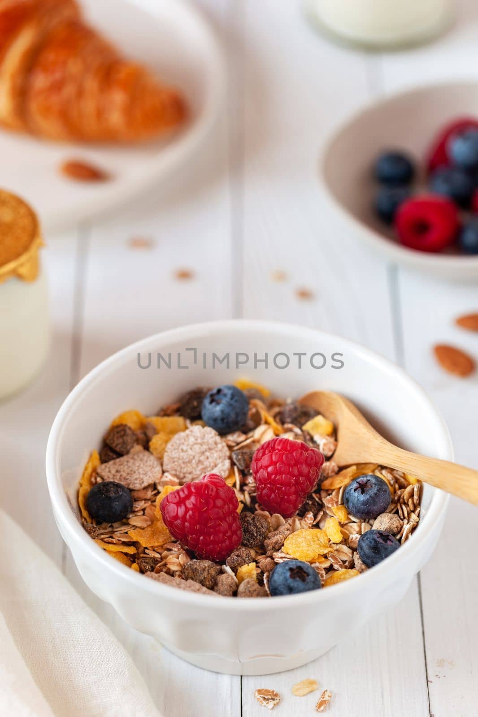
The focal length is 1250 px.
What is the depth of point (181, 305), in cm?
59.3
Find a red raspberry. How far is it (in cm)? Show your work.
Position in the image: (204, 518)
Endpoints: (182, 486), (229, 554)
Size in the image = sqrt((229 - 182)^2 + (554 - 486)^2) = 83 px
Real size: about 2.8 cm
Distance = focal length * real size / size in the image = 1250 * 2.8 / 83 = 42.2 cm
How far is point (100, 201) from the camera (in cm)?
61.7
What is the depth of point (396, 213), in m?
0.62
